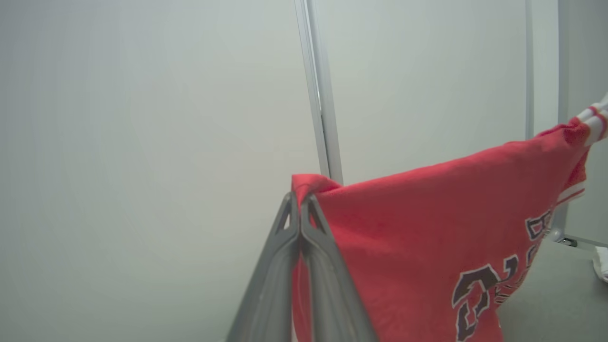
3D dist the surface at (417, 76) to the surface at (67, 28) = 95.4 centimeters.
camera depth of the surface at (185, 99) = 55.8 centimeters.
range to the surface at (118, 50) = 49.5 centimeters.
